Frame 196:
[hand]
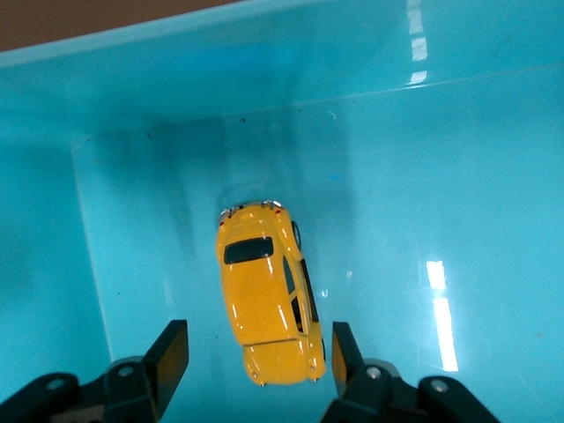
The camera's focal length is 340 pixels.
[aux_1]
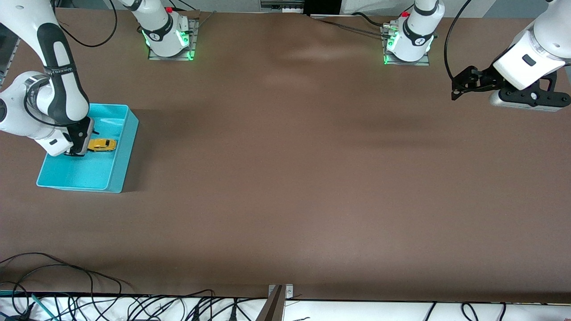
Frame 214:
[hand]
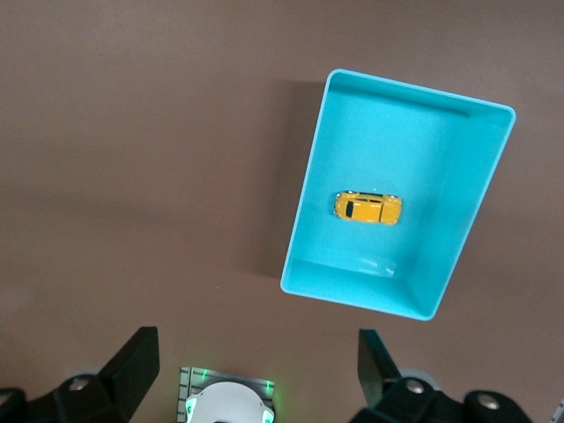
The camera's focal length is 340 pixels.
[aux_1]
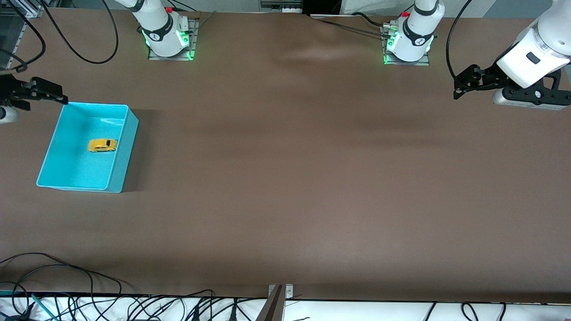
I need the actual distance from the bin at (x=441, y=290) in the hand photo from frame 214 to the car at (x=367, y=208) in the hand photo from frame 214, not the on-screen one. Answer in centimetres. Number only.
16.0

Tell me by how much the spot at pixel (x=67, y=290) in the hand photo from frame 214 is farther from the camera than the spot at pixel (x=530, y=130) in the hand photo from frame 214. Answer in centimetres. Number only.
13.0

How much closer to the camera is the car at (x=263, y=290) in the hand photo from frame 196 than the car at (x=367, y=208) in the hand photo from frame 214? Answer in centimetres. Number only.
36.7

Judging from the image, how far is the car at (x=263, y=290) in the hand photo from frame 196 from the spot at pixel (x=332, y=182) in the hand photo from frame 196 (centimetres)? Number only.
7.1

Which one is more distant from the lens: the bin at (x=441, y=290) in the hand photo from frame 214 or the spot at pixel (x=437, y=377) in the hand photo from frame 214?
spot at pixel (x=437, y=377) in the hand photo from frame 214

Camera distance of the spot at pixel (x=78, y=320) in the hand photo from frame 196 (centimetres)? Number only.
21.1

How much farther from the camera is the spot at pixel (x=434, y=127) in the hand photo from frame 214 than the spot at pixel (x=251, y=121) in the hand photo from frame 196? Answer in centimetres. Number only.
33.0

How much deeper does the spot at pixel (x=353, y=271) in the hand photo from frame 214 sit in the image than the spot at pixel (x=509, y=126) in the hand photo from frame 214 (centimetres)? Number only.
18.3

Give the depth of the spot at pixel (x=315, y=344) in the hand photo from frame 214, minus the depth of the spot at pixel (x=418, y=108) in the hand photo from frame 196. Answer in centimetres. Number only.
48.0

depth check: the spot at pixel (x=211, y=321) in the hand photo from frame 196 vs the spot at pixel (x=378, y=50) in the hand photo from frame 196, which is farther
spot at pixel (x=211, y=321) in the hand photo from frame 196

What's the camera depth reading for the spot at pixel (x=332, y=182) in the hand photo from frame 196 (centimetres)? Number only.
19.2

